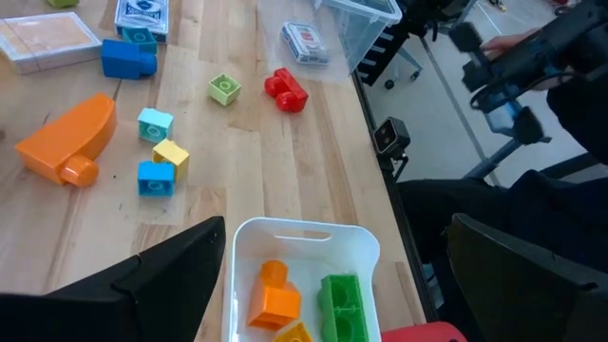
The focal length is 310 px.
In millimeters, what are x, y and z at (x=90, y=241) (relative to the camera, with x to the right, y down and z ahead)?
(-193, 61, 273)

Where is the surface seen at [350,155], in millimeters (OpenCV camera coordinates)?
(65, -27, 461)

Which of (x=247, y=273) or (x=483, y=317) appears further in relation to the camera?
(x=247, y=273)

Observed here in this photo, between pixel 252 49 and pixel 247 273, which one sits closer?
pixel 247 273

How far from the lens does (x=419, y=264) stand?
1.304 feet

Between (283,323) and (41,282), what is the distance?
0.198 m

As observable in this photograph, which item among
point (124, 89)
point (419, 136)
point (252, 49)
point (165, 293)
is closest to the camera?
point (165, 293)

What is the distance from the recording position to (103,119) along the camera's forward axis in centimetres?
30.7

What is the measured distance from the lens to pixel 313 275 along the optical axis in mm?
331

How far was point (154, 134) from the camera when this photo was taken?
339 millimetres

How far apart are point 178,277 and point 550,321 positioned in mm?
84

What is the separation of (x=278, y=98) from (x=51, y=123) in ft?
0.872

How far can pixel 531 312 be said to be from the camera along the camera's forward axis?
0.230 ft

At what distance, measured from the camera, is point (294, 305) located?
0.245 metres

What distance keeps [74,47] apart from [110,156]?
5.92 inches

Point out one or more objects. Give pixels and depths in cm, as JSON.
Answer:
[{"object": "white tray", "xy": [304, 233], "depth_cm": 30.1}]

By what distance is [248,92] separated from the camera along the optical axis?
0.453 meters

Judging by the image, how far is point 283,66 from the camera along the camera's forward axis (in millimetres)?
508
